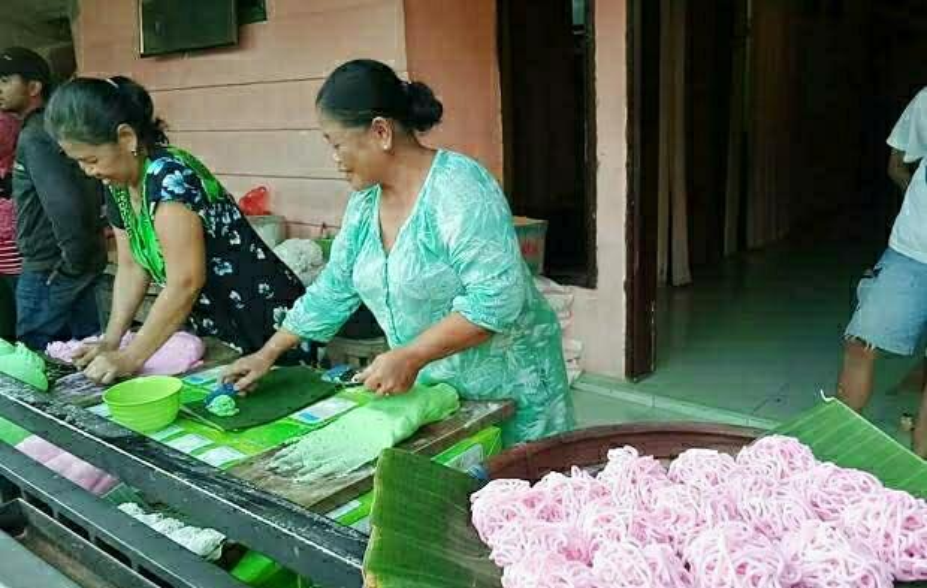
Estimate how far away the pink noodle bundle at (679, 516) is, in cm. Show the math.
Edge pixels: (661, 487), (698, 531)
True span ≈ 6.4 cm
Apparent span = √((698 − 661)² + (531 − 487)²) = 57 px
Focal length ≈ 820 px
Distance from the camera = focal length × true span / apparent span = 820 × 6.4 / 57 = 92.1 cm
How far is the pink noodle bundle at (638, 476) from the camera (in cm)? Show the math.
Edge pixels: (609, 451), (653, 499)
True span ≈ 8.0 cm
Apparent span = √((653 − 609)² + (499 − 451)²) = 65 px
Distance from the camera = focal length × true span / apparent span = 820 × 8.0 / 65 = 100.9 cm
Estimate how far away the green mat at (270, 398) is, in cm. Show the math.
Edge pixels: (200, 419), (320, 373)
True span ≈ 27.3 cm
Apparent span = √((320 − 200)² + (419 − 373)²) = 129 px
Distance from the camera = focal length × true span / apparent span = 820 × 27.3 / 129 = 173.5 cm
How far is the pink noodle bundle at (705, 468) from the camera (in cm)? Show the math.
Edge pixels: (670, 463), (731, 472)
True span ≈ 7.8 cm
Apparent span = √((731 − 670)² + (472 − 463)²) = 62 px
Distance from the camera = focal length × true span / apparent span = 820 × 7.8 / 62 = 103.2 cm
